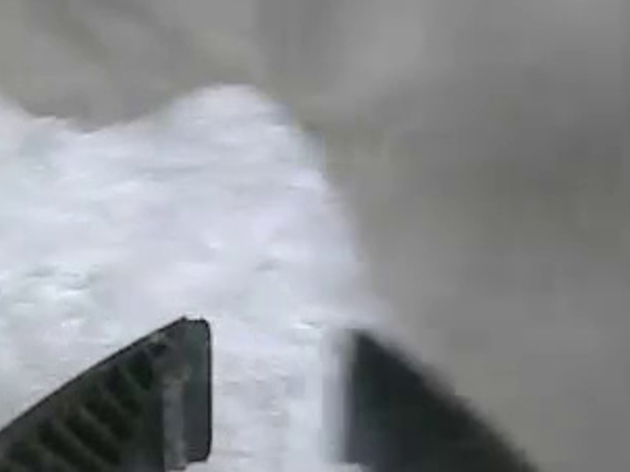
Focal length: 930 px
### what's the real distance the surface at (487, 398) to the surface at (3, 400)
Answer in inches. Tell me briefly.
Roughly 4.8 inches.

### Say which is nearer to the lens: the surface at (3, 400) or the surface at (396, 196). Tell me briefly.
The surface at (396, 196), it seems.

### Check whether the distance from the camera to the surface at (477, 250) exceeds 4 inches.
yep

